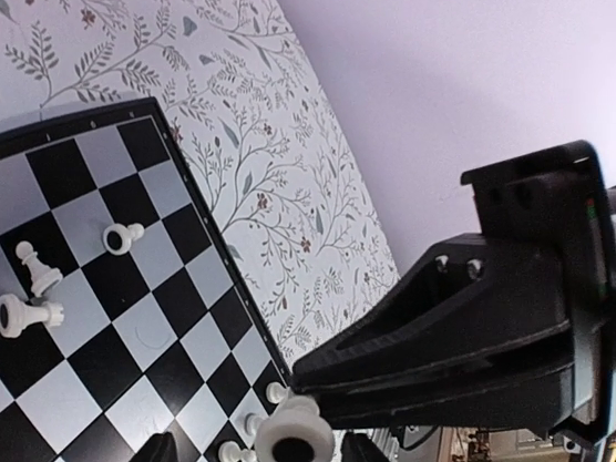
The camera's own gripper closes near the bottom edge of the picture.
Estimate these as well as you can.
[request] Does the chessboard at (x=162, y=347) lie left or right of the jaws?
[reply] left
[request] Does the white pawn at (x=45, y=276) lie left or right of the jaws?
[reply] left
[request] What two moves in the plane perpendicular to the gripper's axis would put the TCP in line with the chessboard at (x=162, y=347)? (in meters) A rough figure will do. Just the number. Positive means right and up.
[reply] (-0.05, -0.04)
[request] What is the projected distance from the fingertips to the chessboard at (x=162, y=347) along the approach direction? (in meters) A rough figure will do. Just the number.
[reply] 0.10
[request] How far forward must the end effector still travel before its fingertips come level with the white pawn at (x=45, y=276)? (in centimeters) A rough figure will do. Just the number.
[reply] 6
